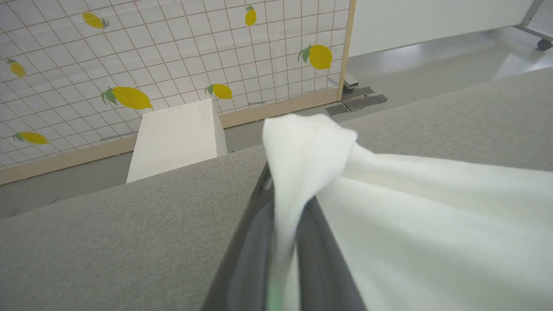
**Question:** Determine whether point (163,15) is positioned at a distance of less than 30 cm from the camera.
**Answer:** no

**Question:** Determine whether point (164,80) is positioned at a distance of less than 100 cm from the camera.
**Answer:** yes

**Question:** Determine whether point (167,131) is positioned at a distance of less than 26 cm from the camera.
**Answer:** no

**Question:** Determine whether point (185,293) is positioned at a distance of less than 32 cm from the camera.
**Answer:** yes

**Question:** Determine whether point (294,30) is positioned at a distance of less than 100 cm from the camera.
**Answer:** yes

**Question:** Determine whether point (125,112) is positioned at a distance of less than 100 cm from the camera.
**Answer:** yes

